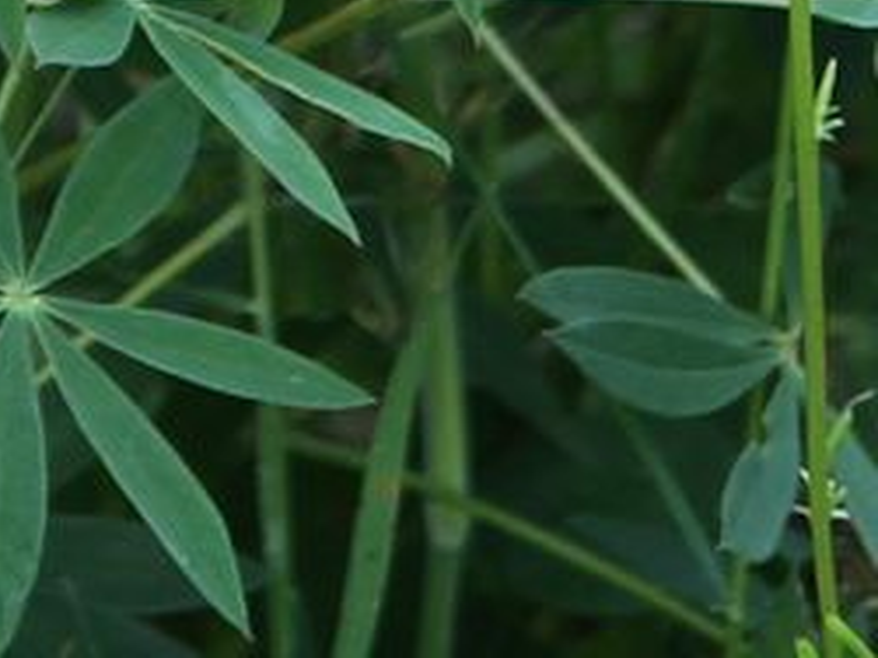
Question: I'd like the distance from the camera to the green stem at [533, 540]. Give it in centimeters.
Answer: 74.8cm.

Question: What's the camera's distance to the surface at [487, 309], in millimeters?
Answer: 828mm.

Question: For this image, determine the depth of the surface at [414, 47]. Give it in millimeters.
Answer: 740mm.

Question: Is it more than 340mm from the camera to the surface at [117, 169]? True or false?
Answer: True.

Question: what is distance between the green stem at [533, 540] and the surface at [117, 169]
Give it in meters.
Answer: 0.128m.

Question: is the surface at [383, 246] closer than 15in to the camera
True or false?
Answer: False.

